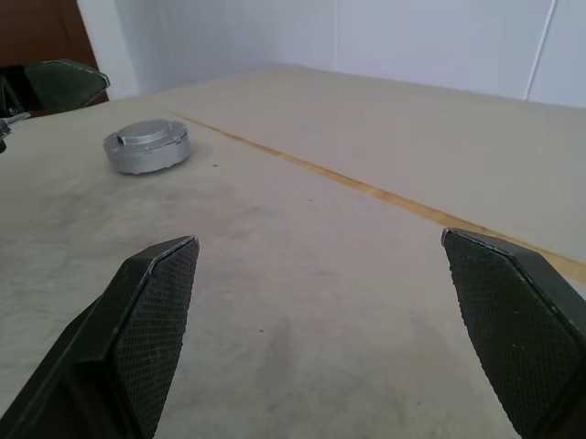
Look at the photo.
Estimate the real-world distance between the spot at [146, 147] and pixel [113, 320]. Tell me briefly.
Roughly 31.7 cm in a straight line.
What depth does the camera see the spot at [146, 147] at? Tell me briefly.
It's 34.7 cm away.
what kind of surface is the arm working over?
A flat beige surface with some smudges and a tan strip running across it.
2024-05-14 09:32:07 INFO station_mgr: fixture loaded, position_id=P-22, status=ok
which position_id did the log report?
The log reported position_id P-22.
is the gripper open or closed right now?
It's open, with a wide gap between the two fingers.
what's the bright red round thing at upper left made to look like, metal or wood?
It's silver-grey, not red, and looks metallic.
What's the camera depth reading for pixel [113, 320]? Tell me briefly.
Close to 6.2 cm.
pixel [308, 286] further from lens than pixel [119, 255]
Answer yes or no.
no
